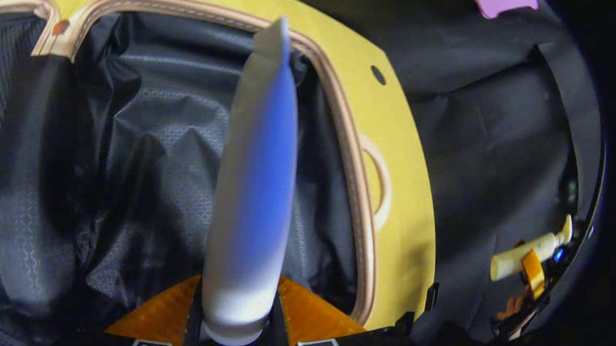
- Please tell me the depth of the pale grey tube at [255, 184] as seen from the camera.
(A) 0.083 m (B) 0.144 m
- (A)
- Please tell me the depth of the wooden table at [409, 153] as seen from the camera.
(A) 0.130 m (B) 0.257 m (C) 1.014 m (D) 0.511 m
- (D)
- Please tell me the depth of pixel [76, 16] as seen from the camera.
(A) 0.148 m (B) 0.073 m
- (B)
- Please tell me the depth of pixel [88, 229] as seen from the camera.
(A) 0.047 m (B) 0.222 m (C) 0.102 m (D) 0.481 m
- (C)
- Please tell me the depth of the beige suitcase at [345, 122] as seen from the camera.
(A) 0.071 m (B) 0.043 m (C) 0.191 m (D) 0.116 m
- (C)
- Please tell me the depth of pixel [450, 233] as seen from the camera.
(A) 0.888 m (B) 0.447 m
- (A)
